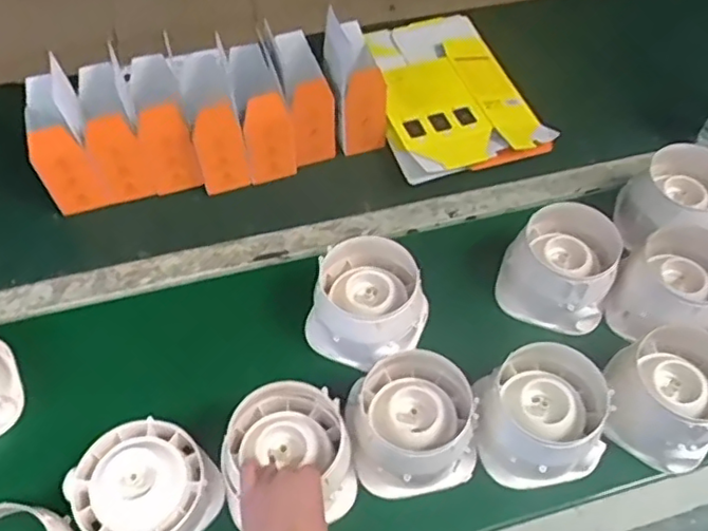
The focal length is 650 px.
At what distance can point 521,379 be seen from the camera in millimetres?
707

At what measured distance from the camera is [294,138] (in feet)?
2.893

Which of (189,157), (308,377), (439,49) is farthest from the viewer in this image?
(439,49)

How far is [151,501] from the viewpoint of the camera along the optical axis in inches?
24.87

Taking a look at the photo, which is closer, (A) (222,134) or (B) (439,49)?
(A) (222,134)

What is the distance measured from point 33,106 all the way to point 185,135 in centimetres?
19.9

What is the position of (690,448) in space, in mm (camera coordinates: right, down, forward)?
(349, 190, 658)

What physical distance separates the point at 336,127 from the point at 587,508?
0.571m

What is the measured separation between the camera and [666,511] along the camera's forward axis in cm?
65.8

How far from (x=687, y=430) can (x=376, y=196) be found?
489 millimetres

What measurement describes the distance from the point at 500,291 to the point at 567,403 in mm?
194

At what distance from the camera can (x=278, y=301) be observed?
2.580ft

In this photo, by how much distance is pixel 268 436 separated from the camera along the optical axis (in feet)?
2.181

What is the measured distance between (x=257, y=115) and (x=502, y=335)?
1.374 feet

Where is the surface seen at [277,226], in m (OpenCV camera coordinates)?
(-0.105, -0.053, 0.901)

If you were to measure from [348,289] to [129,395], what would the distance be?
0.282 m

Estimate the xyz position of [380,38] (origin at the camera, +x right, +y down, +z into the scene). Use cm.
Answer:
(4.3, -35.5, 103.7)

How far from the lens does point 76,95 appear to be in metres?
0.846

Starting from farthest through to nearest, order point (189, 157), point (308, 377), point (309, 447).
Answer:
1. point (189, 157)
2. point (308, 377)
3. point (309, 447)

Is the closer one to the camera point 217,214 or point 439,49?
point 217,214

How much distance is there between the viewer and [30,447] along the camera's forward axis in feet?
2.356

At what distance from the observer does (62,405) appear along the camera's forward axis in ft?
2.439

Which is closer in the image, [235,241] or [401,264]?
[401,264]
